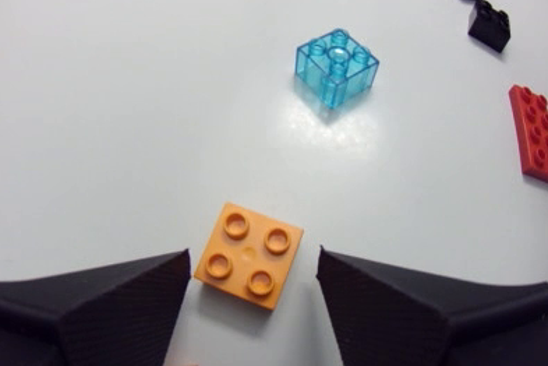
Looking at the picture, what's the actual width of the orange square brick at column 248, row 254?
Probably around 3.1 centimeters.
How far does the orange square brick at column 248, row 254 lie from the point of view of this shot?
The orange square brick at column 248, row 254 sits about 10.9 centimeters away.
